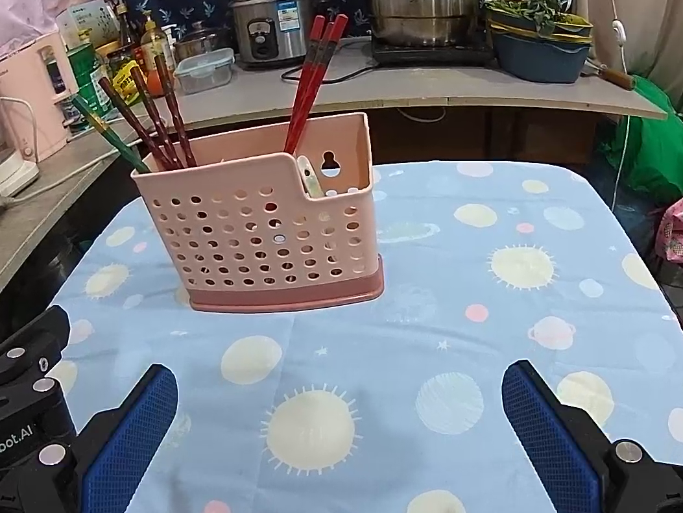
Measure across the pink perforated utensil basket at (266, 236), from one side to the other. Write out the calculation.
Physical size: about 16.1 cm
Edge pixels: (247, 128), (272, 311)
Apparent size = sqrt((272 - 247)^2 + (311 - 128)^2) = 185 px
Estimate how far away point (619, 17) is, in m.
0.801
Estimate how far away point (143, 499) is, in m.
0.224
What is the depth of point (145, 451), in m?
0.086
